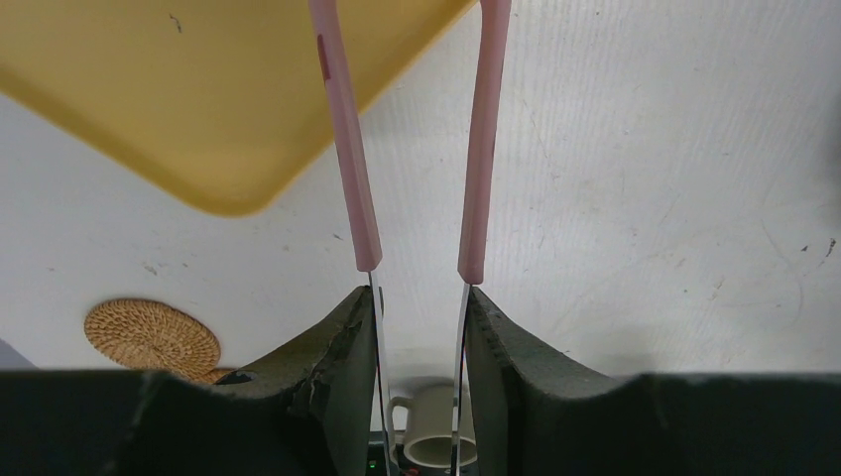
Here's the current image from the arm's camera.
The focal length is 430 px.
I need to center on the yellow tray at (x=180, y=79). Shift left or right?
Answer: Left.
